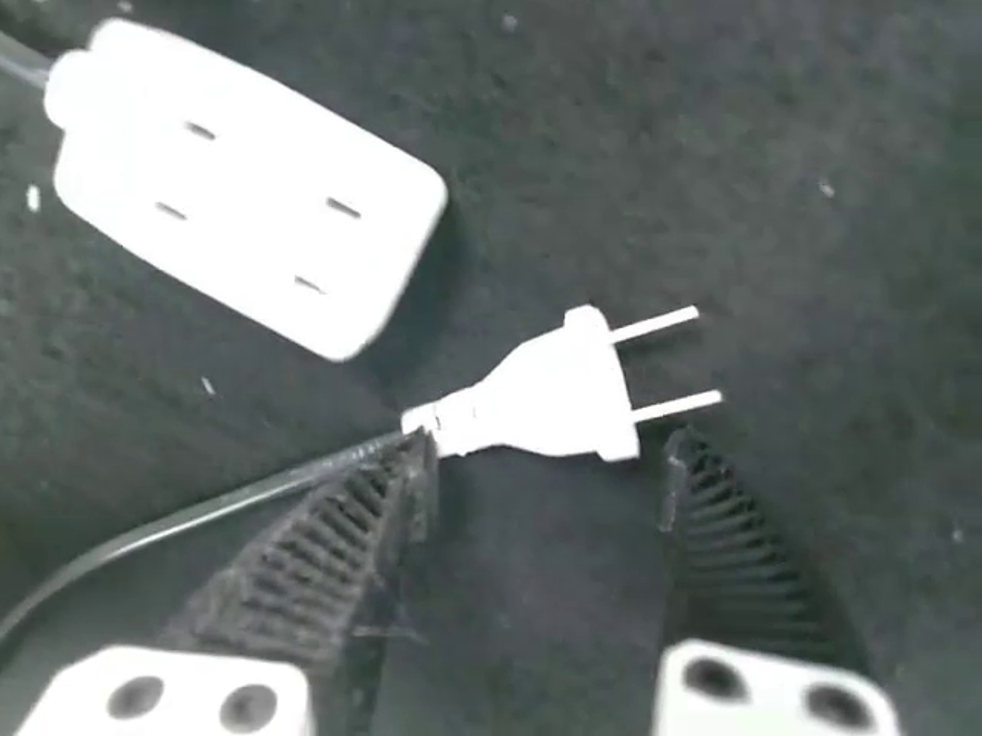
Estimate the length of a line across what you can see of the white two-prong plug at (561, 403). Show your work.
Physical span ≈ 2.2 cm
Opposite edges: (561, 325), (561, 456)
Span in pixels = 456 - 325 = 131 px
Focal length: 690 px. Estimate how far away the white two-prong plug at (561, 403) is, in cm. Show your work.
Depth = focal length × physical span / span in pixels = 690 × 2.2 / 131 = 11.6 cm
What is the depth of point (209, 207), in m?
0.11
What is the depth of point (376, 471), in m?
0.11
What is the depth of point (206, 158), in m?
0.11
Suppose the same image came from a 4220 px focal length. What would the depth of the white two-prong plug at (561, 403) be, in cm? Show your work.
Depth = focal length × physical span / span in pixels = 4220 × 2.2 / 131 = 70.9 cm
